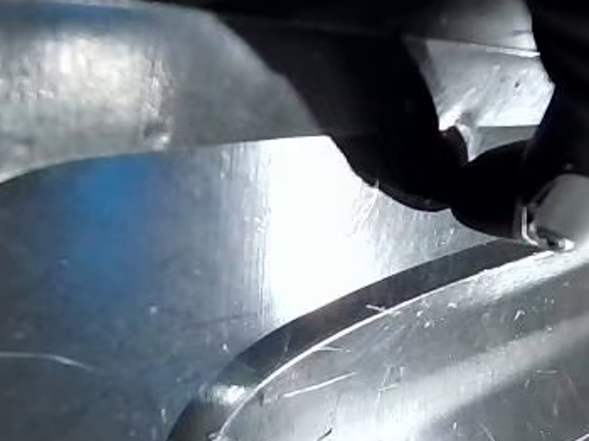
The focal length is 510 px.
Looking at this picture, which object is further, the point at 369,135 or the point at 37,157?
the point at 369,135

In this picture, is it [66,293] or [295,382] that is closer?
[66,293]

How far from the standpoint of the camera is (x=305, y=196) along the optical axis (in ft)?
0.28

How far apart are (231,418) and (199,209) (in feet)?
0.12

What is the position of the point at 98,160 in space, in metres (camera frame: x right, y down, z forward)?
(-0.025, -0.007, 0.069)

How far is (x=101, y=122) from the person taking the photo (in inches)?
2.64

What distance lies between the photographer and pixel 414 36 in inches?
3.34

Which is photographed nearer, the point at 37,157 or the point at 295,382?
the point at 37,157

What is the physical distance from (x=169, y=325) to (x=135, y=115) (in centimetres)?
3.0

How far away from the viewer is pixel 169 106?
71mm

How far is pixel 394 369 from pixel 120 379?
62mm

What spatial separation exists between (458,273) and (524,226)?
0.157 ft

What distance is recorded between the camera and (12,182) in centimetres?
6.4

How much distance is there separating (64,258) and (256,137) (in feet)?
0.10

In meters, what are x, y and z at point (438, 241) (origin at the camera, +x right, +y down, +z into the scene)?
(0.031, 0.005, 0.107)

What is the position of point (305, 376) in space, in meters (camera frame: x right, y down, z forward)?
(0.002, 0.030, 0.093)

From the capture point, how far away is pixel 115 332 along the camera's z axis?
0.234 feet

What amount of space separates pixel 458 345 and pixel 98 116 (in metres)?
0.10

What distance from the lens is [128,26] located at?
0.219 feet

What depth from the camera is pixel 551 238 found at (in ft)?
0.22

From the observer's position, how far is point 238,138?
7.6cm
